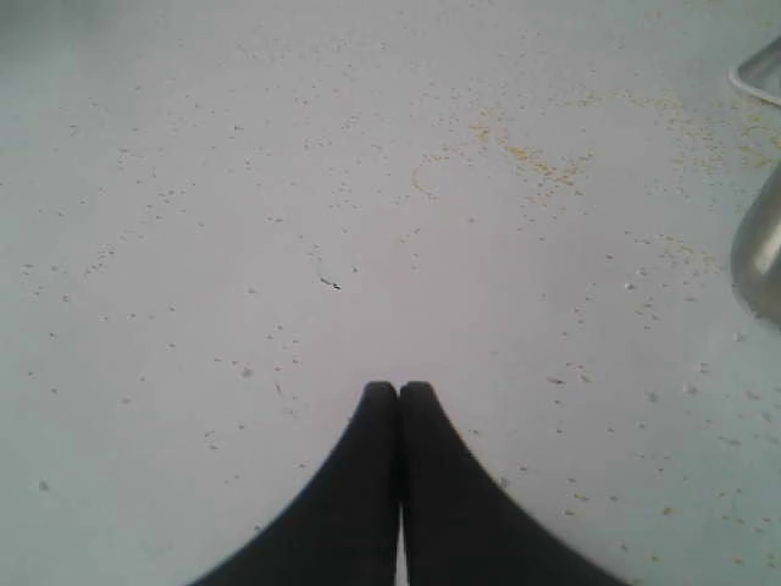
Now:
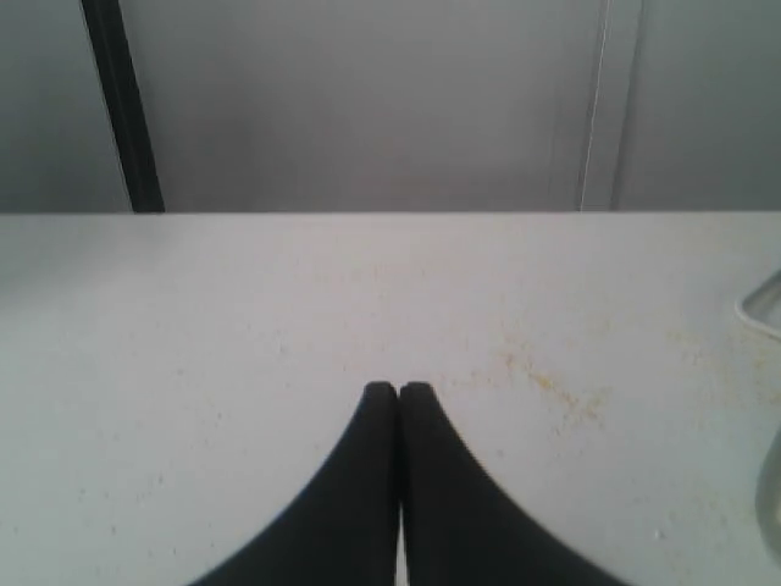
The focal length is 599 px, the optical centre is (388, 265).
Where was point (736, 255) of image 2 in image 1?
[736, 21]
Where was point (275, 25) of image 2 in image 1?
out of view
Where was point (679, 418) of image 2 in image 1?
[658, 183]
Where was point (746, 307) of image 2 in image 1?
[741, 73]
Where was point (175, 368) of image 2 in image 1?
[116, 146]
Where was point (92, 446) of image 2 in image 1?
[31, 224]
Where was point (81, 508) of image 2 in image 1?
[25, 282]
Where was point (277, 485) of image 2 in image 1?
[236, 257]
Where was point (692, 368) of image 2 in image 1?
[678, 135]
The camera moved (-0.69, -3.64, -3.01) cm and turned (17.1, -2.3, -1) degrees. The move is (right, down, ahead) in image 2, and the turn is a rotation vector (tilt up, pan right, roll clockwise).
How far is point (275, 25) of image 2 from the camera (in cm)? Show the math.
Same point in image 1: out of view, so can't triangulate
Depth ≈ 100.0 cm
